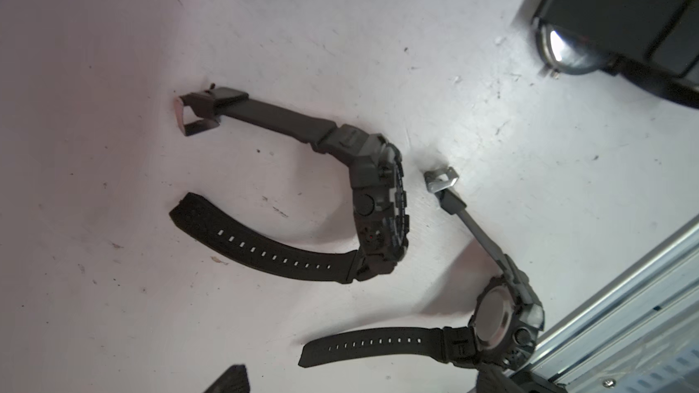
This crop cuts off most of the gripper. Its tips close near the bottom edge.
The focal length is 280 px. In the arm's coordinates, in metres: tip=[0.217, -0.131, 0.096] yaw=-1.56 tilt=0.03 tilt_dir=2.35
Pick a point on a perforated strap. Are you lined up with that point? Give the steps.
Perforated strap: at (197, 217)
Going straight down, the gripper lands at: (362, 243)
Error right in the picture ≈ -0.089 m
Error up in the picture ≈ 0.024 m
Picture right, in the arm's axes = (cos(yaw), sin(yaw)) = (cos(-1.56), sin(-1.56)) = (0.011, -1.000)
Picture up, in the arm's axes = (-sin(yaw), cos(yaw)) = (1.000, 0.011)
Move = error right * picture right + error up * picture up = -0.089 * (0.011, -1.000) + 0.024 * (1.000, 0.011) = (0.023, 0.089) m
New position = tip + move = (0.217, -0.131) + (0.023, 0.089) = (0.240, -0.042) m
Length of the move = sqrt(0.023^2 + 0.089^2) = 0.092 m
Lined up (within 0.02 m)? 0.092 >= 0.02, so no
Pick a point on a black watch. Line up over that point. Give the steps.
Black watch: at (370, 156)
Going straight down, the gripper lands at: (362, 243)
Error right in the picture ≈ 0.004 m
Error up in the picture ≈ 0.062 m
Picture right, in the arm's axes = (cos(yaw), sin(yaw)) = (cos(-1.56), sin(-1.56)) = (0.011, -1.000)
Picture up, in the arm's axes = (-sin(yaw), cos(yaw)) = (1.000, 0.011)
Move = error right * picture right + error up * picture up = 0.004 * (0.011, -1.000) + 0.062 * (1.000, 0.011) = (0.062, -0.003) m
New position = tip + move = (0.217, -0.131) + (0.062, -0.003) = (0.279, -0.134) m
Length of the move = sqrt(0.062^2 + (-0.003)^2) = 0.062 m
Lined up already (within 0.02 m)? 0.062 >= 0.02, so no
